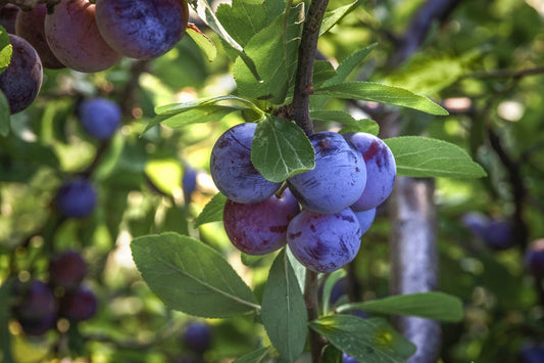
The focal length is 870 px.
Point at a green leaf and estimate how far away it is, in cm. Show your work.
Pixel: (382, 95)
Edges: (316, 89), (447, 111)
Size in pixels = sqrt((447 - 316)^2 + (111 - 89)^2) = 133 px
Physical size: about 5.3 cm
Depth = focal length * physical size / size in pixels = 870 * 5.3 / 133 = 34.7 cm
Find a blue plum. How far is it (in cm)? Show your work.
Pixel: (331, 175)
Edges: (314, 211), (345, 140)
Size in pixels = sqrt((345 - 314)^2 + (211 - 140)^2) = 77 px
Physical size: about 2.9 cm
Depth = focal length * physical size / size in pixels = 870 * 2.9 / 77 = 32.8 cm
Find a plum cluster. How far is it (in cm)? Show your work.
Pixel: (304, 196)
Edges: (227, 200), (390, 192)
Size in pixels = sqrt((390 - 227)^2 + (200 - 192)^2) = 163 px
Physical size: about 6.5 cm
Depth = focal length * physical size / size in pixels = 870 * 6.5 / 163 = 34.7 cm
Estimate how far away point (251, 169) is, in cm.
33.3
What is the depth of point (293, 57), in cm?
33.1
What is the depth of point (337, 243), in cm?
34.3
